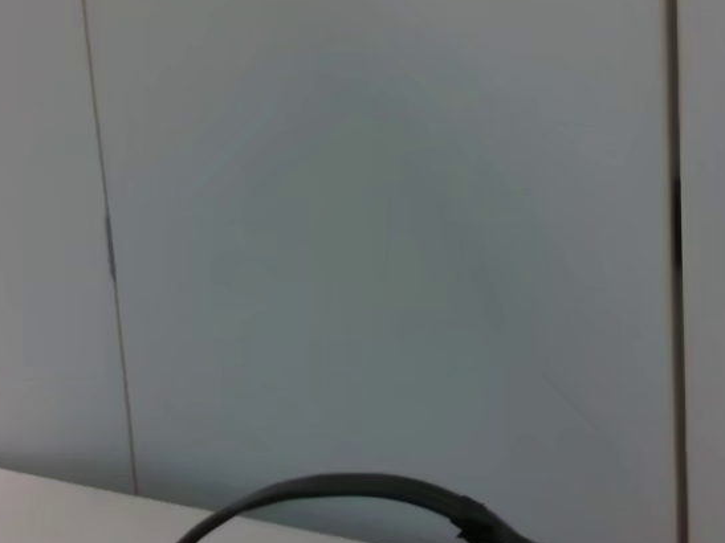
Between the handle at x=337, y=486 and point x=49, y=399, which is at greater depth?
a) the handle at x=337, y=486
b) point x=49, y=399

b

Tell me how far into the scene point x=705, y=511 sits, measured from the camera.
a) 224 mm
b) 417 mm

b

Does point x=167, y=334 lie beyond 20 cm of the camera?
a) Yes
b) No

a

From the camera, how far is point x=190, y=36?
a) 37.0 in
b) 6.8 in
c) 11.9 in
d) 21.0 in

d

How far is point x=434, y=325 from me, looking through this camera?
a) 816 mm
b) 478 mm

b

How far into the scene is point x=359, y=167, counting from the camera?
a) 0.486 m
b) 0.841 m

a

